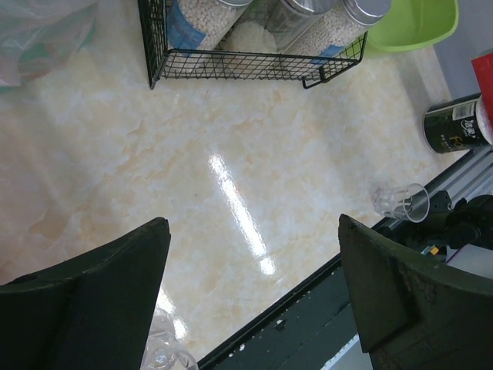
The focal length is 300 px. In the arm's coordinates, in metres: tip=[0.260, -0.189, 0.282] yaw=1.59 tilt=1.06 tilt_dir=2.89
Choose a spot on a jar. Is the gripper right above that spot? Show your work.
Jar: pixel (291, 15)
Going straight down, the gripper lands at: (167, 223)
Error right in the image ≈ 0.078 m
Error up in the image ≈ 0.192 m
Image right, in the arm's axes = (cos(yaw), sin(yaw)) = (cos(1.59), sin(1.59)) = (-0.019, 1.000)
Image up, in the arm's axes = (-sin(yaw), cos(yaw)) = (-1.000, -0.019)
Move = error right * image right + error up * image up = 0.078 * (-0.019, 1.000) + 0.192 * (-1.000, -0.019) = (-0.193, 0.074) m
Target = tip + move = (0.260, -0.189) + (-0.193, 0.074) = (0.067, -0.115) m
Distance to move = sqrt((-0.193)^2 + 0.074^2) = 0.207 m
Lined up (within 0.02 m)? 0.207 >= 0.02, so no
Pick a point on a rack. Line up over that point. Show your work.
Rack: pixel (163, 68)
Going straight down, the gripper lands at: (167, 223)
Error right in the image ≈ -0.023 m
Error up in the image ≈ 0.168 m
Image right, in the arm's axes = (cos(yaw), sin(yaw)) = (cos(1.59), sin(1.59)) = (-0.019, 1.000)
Image up, in the arm's axes = (-sin(yaw), cos(yaw)) = (-1.000, -0.019)
Move = error right * image right + error up * image up = -0.023 * (-0.019, 1.000) + 0.168 * (-1.000, -0.019) = (-0.168, -0.026) m
Target = tip + move = (0.260, -0.189) + (-0.168, -0.026) = (0.092, -0.215) m
Distance to move = sqrt((-0.168)^2 + (-0.026)^2) = 0.170 m
Lined up before the move (within 0.02 m)? 0.170 >= 0.02, so no
